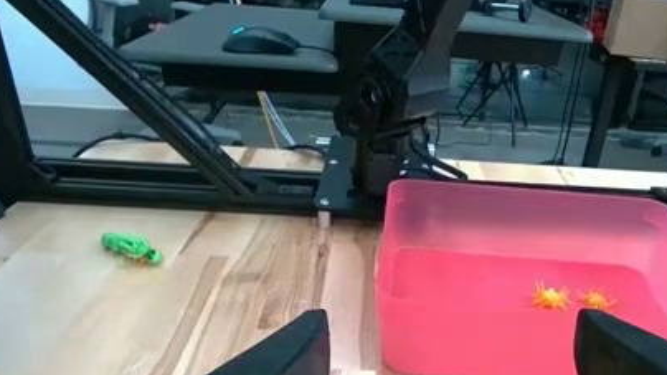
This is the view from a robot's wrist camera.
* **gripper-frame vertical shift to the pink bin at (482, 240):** 12.7 cm down.
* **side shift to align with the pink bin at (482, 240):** 5.9 cm right.
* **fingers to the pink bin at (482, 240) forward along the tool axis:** 38.9 cm.
